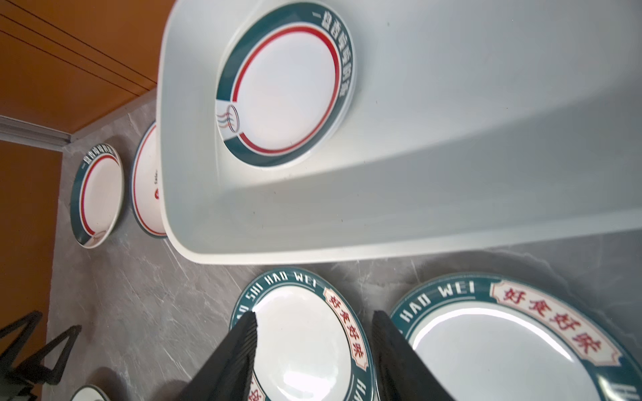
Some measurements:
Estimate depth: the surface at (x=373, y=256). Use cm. 15.3
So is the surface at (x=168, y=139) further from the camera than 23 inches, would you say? no
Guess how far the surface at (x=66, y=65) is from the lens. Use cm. 41.2
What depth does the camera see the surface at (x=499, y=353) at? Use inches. 7.3
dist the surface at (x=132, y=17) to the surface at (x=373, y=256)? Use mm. 467
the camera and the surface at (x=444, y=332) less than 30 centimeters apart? yes
